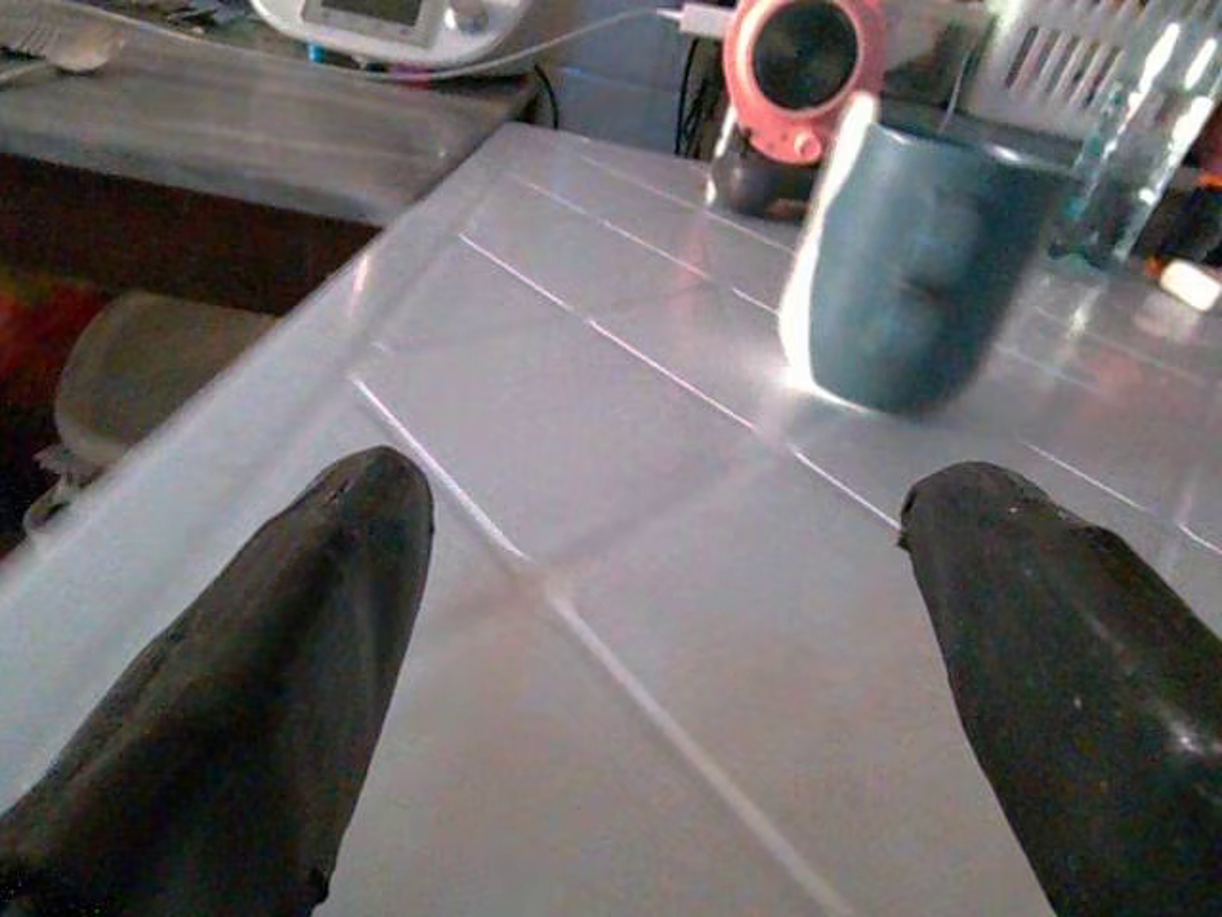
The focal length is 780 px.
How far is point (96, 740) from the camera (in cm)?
5.6
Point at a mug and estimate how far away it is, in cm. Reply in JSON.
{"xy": [923, 230], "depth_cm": 26.0}
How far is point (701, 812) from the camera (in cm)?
13.0
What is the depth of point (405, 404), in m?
0.231
